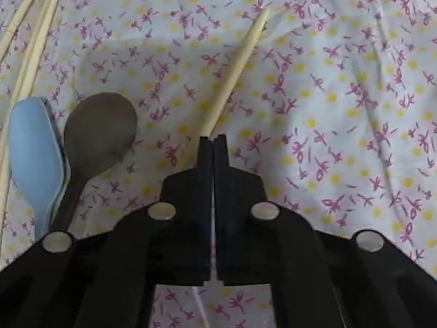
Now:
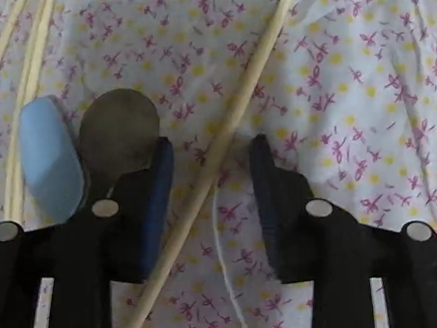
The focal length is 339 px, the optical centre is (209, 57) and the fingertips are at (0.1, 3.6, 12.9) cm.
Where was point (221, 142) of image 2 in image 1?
[192, 142]
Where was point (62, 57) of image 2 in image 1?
[55, 63]
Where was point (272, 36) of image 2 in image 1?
[247, 50]
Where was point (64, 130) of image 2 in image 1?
[51, 128]
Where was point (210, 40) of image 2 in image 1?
[187, 51]
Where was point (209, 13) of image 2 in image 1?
[187, 28]
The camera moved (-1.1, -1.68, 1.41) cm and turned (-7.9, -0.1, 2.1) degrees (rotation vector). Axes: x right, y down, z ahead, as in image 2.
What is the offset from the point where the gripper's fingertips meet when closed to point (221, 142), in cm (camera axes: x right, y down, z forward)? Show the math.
Match in image 1: (192, 142)
Lens distortion: small
Without the rotation = (192, 142) rotated by (7.9, 0.1, -2.1) degrees = (195, 94)
Disparity in y = 94 - 142 = -48 px
Pixels from centre = 94 - 57 = 37 px
Depth = (focal length * move down - pixels from centre * move ahead) / disparity = (339 * (-1.68) - 37 * 1.41) / (-48) = (-569.52 - 52.17) / (-48) = -621.69 / (-48) = 13.0 cm
Right of the camera = (x - centre x) * depth / focal length = (221 - 209) * 13.0 / 339 = 0.5 cm
Down from the camera = (y - centre y) * depth / focal length = (142 - 57) * 13.0 / 339 = 3.3 cm
From the fingertips = (right, down, depth) - fingertips = (0.5, 3.3, 13.0) - (0.1, 3.6, 12.9) = (0.4, -0.3, 0.1) cm
Between the fingers? yes
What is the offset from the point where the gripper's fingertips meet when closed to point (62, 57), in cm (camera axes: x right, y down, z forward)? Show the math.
Match in image 1: (55, 63)
Lens distortion: large, but it has little effect on this depth
Without the rotation = (55, 63) rotated by (7.9, 0.1, -2.1) degrees = (54, 22)
Disparity in y = 22 - 57 = -35 px
Pixels from centre = 22 - 57 = -35 px
Depth = (focal length * move down - pixels from centre * move ahead) / disparity = (339 * (-1.68) - (-35) * 1.41) / (-35) = (-569.52 - (-49.35)) / (-35) = -520.17 / (-35) = 14.9 cm
Right of the camera ~ -6.9 cm
Down from the camera ~ 0.0 cm
From the fingertips = (right, down, depth) - fingertips = (-6.9, 0.0, 14.9) - (0.1, 3.6, 12.9) = (-7.0, -3.6, 2.0) cm
Between the fingers? no
